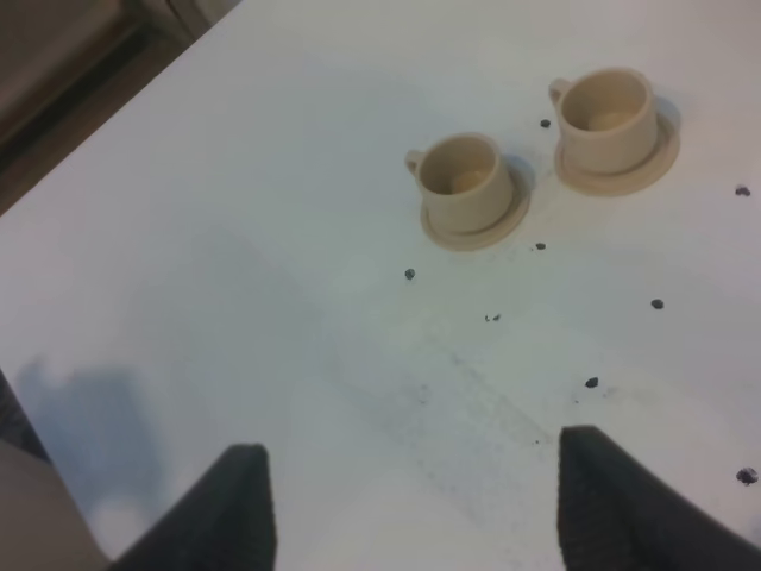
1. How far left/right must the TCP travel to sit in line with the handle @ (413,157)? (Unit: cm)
right: 2.8
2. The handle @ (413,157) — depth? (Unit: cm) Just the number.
46.3
